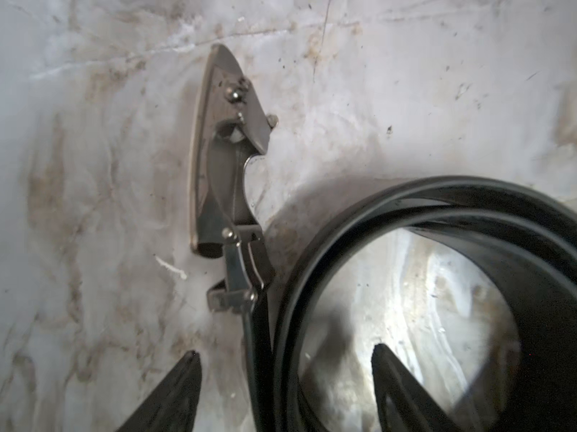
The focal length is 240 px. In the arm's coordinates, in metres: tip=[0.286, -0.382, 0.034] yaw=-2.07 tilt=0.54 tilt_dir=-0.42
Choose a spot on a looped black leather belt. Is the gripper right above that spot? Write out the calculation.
Looped black leather belt: at (557, 272)
Spot straight below the gripper: (280, 343)
Error right in the picture ≈ 0.099 m
Error up in the picture ≈ 0.034 m
Picture right, in the arm's axes = (cos(yaw), sin(yaw)) = (cos(-2.07), sin(-2.07)) = (-0.479, -0.878)
Picture up, in the arm's axes = (-sin(yaw), cos(yaw)) = (0.878, -0.479)
Move = error right × picture right + error up × picture up = 0.099 × (-0.479, -0.878) + 0.034 × (0.878, -0.479) = (-0.018, -0.103) m
New position = tip + move = (0.286, -0.382) + (-0.018, -0.103) = (0.268, -0.485) m
Distance to move = √((-0.018)² + (-0.103)²) = 0.105 m
Lined up (within 0.02 m)? 0.105 ≥ 0.02, so no
